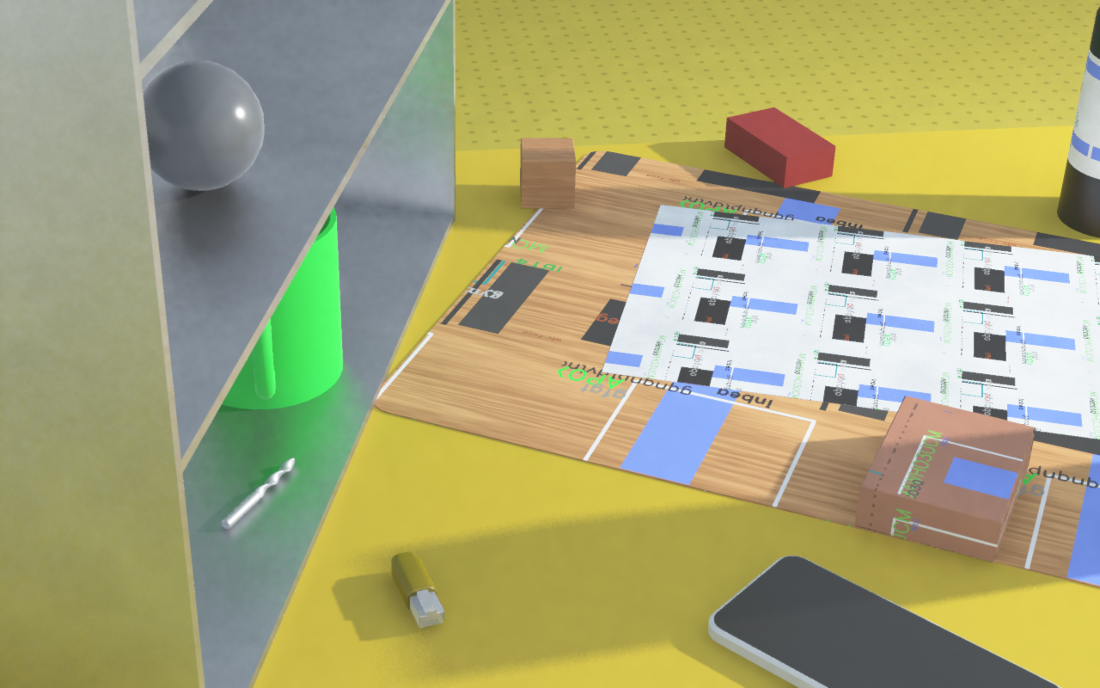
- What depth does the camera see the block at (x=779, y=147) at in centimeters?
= 116.7
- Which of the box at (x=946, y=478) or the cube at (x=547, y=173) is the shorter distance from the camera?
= box
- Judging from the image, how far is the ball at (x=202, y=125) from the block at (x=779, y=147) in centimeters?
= 51.0
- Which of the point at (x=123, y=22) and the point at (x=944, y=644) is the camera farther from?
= point at (x=944, y=644)
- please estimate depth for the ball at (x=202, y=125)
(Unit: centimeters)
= 76.1
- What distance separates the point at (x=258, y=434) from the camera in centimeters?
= 89.7
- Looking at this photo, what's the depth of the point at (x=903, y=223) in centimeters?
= 112.7
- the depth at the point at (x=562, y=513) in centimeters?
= 85.5
